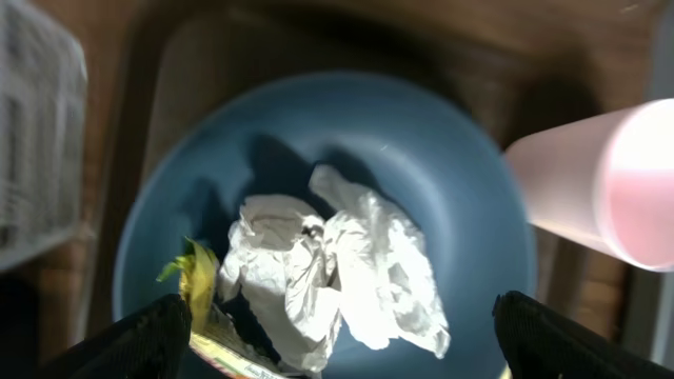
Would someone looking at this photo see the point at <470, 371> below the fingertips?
Yes.
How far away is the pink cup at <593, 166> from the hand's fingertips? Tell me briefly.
13.5 centimetres, roughly.
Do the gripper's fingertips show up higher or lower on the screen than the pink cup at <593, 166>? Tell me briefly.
The gripper's fingertips are lower in the photo.
